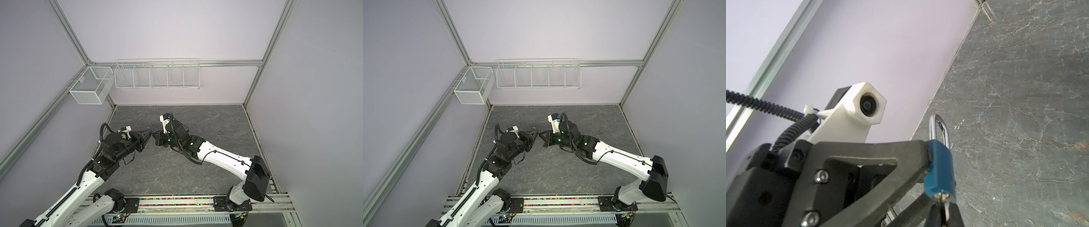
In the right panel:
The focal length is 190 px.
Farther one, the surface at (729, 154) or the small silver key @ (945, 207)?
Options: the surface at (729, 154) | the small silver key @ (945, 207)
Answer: the surface at (729, 154)
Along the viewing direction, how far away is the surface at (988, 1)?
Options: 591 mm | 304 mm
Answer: 591 mm
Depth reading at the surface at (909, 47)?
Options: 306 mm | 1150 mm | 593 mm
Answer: 593 mm
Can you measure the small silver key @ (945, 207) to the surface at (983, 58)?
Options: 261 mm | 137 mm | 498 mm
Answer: 498 mm
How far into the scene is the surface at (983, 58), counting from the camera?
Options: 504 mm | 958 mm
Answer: 504 mm
